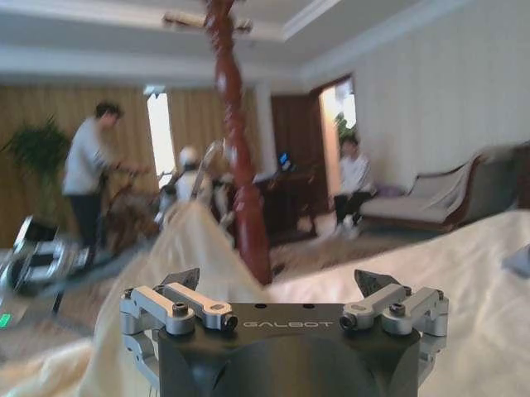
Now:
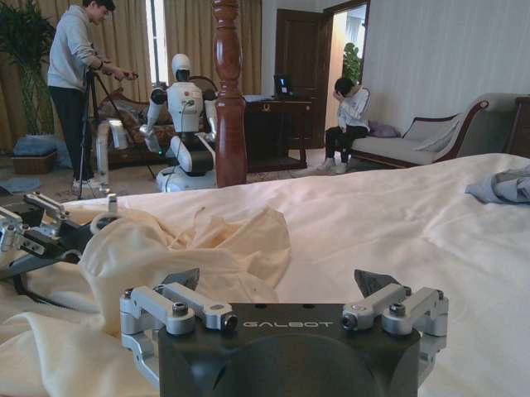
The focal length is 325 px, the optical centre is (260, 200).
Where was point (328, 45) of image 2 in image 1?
[320, 119]
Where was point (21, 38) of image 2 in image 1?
[41, 151]
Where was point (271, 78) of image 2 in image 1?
[271, 156]
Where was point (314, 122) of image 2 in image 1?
[317, 190]
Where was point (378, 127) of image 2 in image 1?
[383, 188]
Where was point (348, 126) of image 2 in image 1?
[353, 193]
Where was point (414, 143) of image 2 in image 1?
[422, 200]
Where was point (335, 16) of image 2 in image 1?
[323, 93]
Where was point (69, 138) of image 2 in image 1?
[85, 238]
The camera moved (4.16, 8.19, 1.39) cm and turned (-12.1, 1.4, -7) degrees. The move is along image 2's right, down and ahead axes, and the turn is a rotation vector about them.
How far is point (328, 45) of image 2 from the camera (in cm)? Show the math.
Same point in image 1: (320, 119)
Lens distortion: small
Without the rotation = (320, 119) rotated by (12.1, -1.4, 7) degrees = (331, 50)
Shift in y = 50 - 45 = 5 px, too small to triangulate
Estimated depth ≈ 489.8 cm
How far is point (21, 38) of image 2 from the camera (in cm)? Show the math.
Same point in image 1: (41, 151)
Lens distortion: small
Without the rotation = (41, 151) rotated by (12.1, -1.4, 7) degrees = (27, 46)
Shift in y = 46 - 38 = 8 px, too small to triangulate
Estimated depth ≈ 345.4 cm
